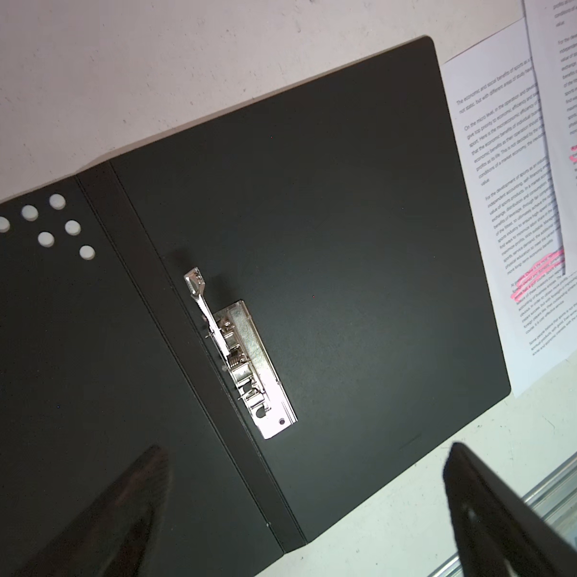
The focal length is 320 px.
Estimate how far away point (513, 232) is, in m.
0.288
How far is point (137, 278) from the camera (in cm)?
20.1
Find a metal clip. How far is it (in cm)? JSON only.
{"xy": [258, 387], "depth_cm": 23.4}
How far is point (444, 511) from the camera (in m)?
0.322
